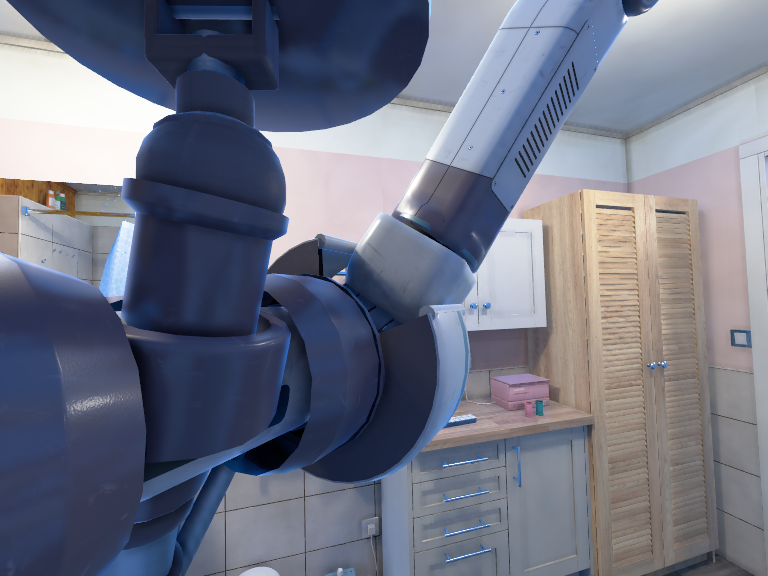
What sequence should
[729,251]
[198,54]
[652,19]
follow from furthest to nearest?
[729,251]
[652,19]
[198,54]

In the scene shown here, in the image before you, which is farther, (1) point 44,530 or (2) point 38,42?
(2) point 38,42

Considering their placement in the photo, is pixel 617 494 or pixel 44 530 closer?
pixel 44 530

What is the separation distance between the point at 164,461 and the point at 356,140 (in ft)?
5.883

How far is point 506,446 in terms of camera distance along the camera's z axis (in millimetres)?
1462

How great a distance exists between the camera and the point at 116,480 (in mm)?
114

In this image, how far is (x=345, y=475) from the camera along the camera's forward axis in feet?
0.994

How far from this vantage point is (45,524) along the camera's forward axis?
0.094 metres

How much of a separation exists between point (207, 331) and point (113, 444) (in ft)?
0.192

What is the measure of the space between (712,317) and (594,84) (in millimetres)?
1385

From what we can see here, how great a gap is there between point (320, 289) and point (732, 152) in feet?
8.075

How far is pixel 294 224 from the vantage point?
162.8 cm

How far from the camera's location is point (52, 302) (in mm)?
115

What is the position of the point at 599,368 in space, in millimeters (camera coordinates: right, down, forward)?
(998, 373, 1579)

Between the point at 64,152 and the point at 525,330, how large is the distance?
233.7cm

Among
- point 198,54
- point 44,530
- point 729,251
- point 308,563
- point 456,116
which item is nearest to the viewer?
point 44,530

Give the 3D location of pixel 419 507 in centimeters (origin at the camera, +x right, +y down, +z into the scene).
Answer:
(13.9, 86.1, 133.6)

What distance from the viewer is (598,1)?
0.301 m

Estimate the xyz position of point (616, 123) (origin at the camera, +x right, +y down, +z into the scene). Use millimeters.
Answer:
(1448, -1024, 2123)

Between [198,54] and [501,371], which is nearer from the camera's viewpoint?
[198,54]

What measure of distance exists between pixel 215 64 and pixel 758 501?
267.8 cm

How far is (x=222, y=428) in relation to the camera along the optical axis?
0.157 m

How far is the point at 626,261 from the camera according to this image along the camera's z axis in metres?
1.662
